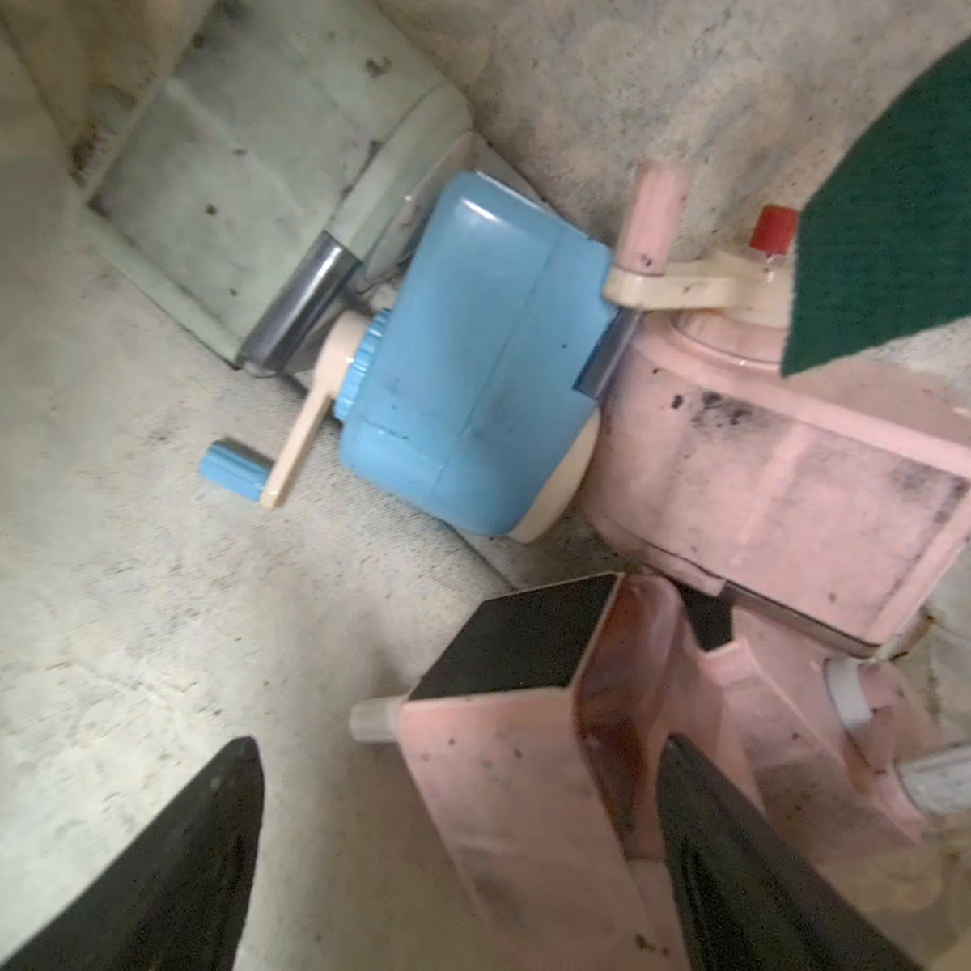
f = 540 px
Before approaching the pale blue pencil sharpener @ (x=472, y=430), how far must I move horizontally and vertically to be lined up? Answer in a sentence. The horizontal and vertical correction to target the pale blue pencil sharpener @ (x=472, y=430) is 0.001 metres right and 0.034 metres up.
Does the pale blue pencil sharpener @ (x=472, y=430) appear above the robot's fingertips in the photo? Yes.
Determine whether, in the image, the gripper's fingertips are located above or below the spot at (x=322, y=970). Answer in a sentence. In the image, the gripper's fingertips are above the spot at (x=322, y=970).
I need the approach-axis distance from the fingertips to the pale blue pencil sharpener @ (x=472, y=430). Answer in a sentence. The gripper's remaining advance to be level with the pale blue pencil sharpener @ (x=472, y=430) is 0.069 metres.
